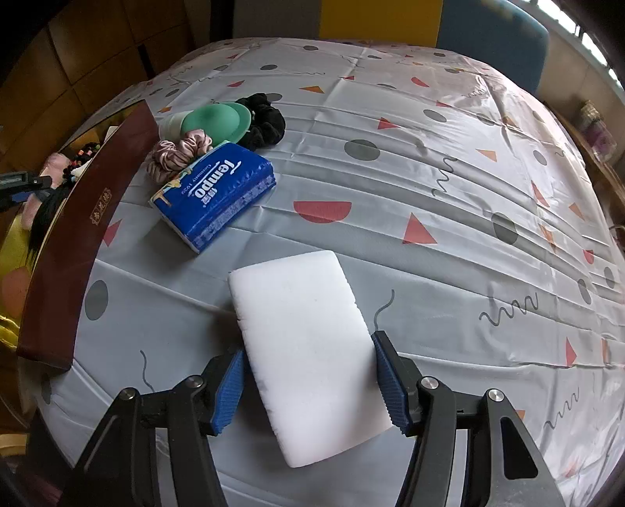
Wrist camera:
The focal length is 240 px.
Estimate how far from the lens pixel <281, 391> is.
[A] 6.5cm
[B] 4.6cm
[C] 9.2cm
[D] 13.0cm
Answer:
C
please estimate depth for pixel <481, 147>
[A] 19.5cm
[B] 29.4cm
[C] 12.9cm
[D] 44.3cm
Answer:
A
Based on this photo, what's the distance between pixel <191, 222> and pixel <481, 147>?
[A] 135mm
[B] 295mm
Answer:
B
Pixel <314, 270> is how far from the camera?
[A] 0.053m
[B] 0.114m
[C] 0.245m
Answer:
B
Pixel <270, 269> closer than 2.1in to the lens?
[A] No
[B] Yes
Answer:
A
